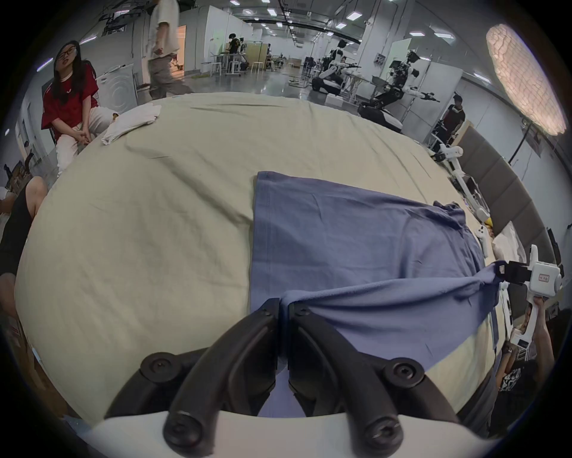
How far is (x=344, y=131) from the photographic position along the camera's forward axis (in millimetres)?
473

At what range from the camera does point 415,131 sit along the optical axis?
2025mm

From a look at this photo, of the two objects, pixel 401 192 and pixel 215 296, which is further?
pixel 401 192

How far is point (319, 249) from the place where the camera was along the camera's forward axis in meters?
0.21

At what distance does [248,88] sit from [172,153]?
349.8 centimetres

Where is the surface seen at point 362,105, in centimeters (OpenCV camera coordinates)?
(113.7, -186.3, 192.6)

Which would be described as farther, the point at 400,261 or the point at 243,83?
the point at 243,83

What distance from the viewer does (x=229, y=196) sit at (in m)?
0.23

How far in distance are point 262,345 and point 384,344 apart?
0.561 ft

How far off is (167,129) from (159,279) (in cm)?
41.7

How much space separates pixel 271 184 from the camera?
0.26 m

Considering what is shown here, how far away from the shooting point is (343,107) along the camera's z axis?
2499mm

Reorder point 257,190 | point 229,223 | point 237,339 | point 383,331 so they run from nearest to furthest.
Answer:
point 237,339 → point 383,331 → point 229,223 → point 257,190

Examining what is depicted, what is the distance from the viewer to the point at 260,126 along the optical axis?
381mm

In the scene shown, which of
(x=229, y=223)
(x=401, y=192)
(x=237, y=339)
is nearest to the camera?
(x=237, y=339)

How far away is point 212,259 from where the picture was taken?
17.9cm

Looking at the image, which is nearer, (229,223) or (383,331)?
(383,331)

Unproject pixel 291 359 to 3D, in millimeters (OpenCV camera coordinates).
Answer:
(3, 74, 78)

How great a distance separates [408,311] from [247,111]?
613 mm

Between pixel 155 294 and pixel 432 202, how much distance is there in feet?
2.01

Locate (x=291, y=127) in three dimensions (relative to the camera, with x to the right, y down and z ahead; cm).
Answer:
(1.5, -28.1, 40.8)

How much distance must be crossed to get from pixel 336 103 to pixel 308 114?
9.350 ft

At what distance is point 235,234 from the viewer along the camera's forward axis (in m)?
0.20
